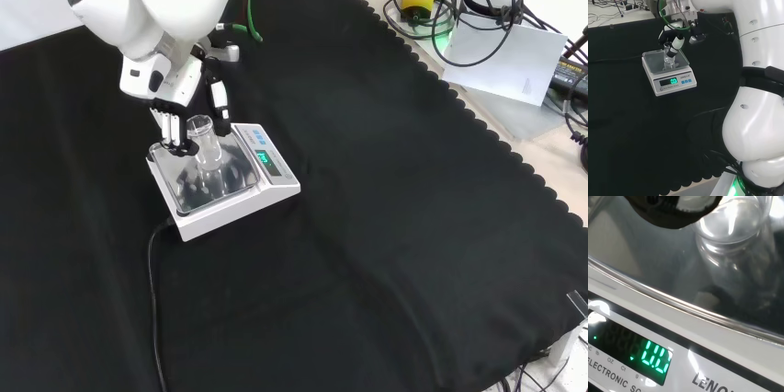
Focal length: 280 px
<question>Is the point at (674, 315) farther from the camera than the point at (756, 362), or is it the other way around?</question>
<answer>point at (674, 315)</answer>
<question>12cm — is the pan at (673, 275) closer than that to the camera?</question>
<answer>No</answer>
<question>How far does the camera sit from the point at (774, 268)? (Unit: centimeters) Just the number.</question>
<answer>18</answer>
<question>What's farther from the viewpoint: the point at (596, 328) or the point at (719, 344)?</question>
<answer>point at (596, 328)</answer>
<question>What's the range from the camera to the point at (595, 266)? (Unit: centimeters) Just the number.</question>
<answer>19</answer>
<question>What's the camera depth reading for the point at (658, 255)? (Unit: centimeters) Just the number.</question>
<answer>19</answer>
